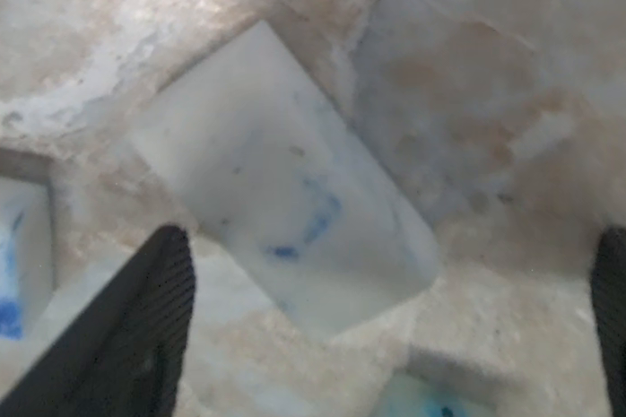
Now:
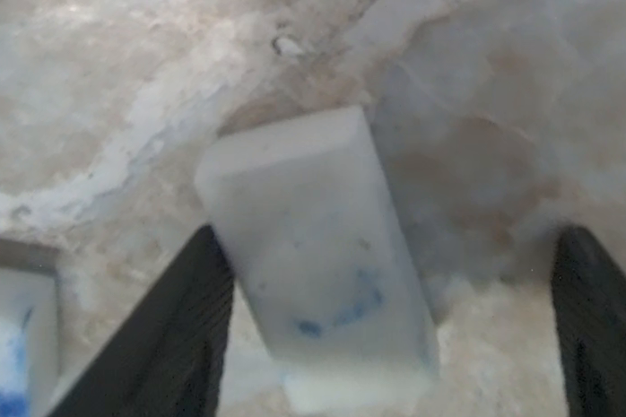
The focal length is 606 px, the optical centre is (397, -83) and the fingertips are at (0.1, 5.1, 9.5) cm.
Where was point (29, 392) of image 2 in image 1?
[20, 298]
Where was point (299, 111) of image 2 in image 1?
[290, 14]
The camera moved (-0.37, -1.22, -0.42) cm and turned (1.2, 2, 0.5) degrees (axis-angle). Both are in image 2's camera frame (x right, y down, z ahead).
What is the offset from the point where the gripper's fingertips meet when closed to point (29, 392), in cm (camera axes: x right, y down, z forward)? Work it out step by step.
Same point in image 1: (20, 298)
Lens distortion: small, but non-square pixels can throw off triangulation
Depth by eye: about 9.9 cm
Right of the camera: about -6.0 cm
Down from the camera: about 7.3 cm
From the fingertips = (right, down, depth) - fingertips = (-6.0, 7.3, 9.9) - (0.1, 5.1, 9.5) = (-6.1, 2.2, 0.4) cm
Would the fingertips close on that exact spot? no
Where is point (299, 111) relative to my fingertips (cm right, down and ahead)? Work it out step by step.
Same point in image 1: (290, 14)
Lens distortion: small, but non-square pixels can throw off triangulation
Depth by eye: about 9.2 cm
Right of the camera: about -1.5 cm
Down from the camera: about 2.7 cm
From the fingertips = (right, down, depth) - fingertips = (-1.5, 2.7, 9.2) - (0.1, 5.1, 9.5) = (-1.6, -2.4, -0.3) cm
Would the fingertips close on that exact spot? no
